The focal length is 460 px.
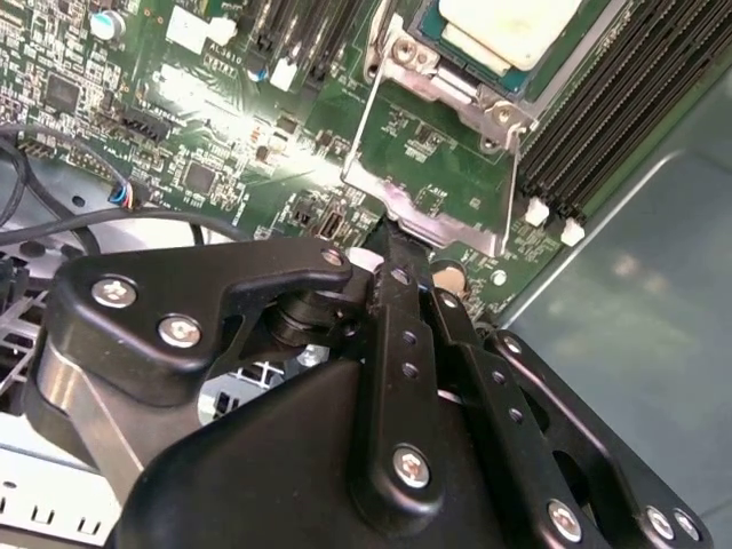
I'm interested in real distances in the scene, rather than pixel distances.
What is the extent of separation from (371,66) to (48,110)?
0.423 ft

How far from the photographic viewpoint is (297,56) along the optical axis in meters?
0.159

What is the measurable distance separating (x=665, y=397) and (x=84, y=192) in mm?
295

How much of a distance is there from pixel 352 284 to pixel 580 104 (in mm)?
123

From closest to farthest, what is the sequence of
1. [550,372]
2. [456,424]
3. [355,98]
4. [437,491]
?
[437,491]
[456,424]
[550,372]
[355,98]

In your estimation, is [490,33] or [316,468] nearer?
[316,468]

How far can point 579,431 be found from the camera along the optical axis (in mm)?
98

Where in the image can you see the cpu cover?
(426, 219)

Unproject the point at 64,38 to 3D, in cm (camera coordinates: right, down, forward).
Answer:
(-10.9, -8.6, 16.4)

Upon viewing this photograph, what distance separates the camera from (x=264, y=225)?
0.685ft

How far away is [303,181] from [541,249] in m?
0.117

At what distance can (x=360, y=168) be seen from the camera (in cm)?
19.3

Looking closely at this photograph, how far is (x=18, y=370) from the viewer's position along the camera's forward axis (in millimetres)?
180

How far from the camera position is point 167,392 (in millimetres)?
67

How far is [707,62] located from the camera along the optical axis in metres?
0.169

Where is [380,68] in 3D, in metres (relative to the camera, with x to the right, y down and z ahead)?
(0.006, -0.076, 0.168)

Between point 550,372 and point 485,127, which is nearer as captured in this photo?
point 550,372

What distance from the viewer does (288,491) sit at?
0.058 metres
